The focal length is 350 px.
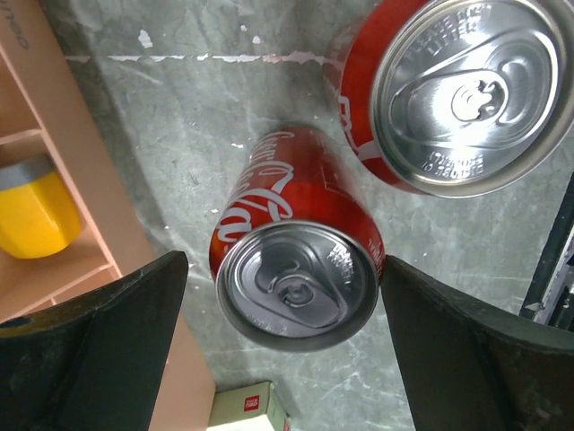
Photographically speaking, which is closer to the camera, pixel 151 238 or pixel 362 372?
pixel 151 238

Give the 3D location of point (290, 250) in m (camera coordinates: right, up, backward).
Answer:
(0.001, -0.010, -0.107)

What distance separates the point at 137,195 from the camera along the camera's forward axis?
0.228 meters

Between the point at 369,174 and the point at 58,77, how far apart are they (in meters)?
0.182

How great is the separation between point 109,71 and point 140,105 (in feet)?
0.076

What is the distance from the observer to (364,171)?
218mm

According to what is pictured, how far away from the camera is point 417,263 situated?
0.246m

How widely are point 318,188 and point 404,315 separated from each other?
2.01 inches

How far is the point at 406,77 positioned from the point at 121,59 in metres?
0.168

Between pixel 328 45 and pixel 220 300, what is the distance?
0.141 meters

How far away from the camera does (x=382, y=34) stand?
0.089m

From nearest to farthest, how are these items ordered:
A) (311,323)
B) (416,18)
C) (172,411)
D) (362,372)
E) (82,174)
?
(416,18) < (311,323) < (82,174) < (172,411) < (362,372)

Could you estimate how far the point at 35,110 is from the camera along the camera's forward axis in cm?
16.5

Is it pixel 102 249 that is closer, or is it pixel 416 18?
pixel 416 18

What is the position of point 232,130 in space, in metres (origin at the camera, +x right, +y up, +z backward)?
(-0.032, 0.052, -0.208)

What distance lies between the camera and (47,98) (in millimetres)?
173

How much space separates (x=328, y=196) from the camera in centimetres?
11.3

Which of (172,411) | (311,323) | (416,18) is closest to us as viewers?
(416,18)

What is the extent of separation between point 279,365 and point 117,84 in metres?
0.238

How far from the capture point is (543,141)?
0.096m

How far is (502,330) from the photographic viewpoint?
0.230 feet

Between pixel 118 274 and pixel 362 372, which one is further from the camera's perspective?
pixel 362 372

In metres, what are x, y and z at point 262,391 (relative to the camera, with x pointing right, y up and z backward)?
(-0.020, -0.145, -0.293)
